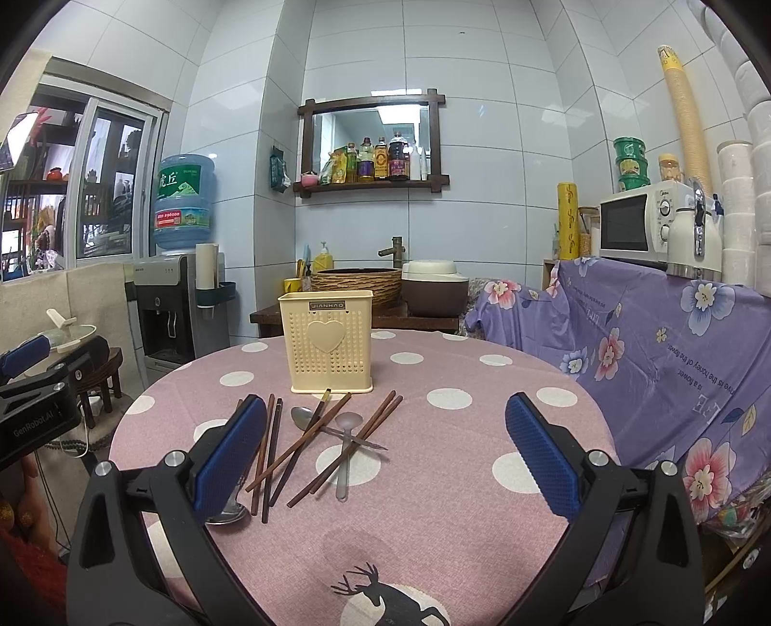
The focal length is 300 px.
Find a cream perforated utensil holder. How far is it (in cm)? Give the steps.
Pixel: (327, 327)
Edge pixels: (285, 342), (370, 341)
Size in the image = sqrt((370 - 285)^2 + (342 - 341)^2) = 85 px
Physical size: about 12.9 cm
Distance = focal length * physical size / size in the image = 300 * 12.9 / 85 = 45.5 cm
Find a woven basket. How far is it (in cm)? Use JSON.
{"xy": [384, 283], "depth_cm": 107.7}
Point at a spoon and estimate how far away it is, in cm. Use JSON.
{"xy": [346, 420], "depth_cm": 36.5}
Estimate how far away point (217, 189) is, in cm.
106.2
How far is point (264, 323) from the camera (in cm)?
107.3
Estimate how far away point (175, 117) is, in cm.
94.3
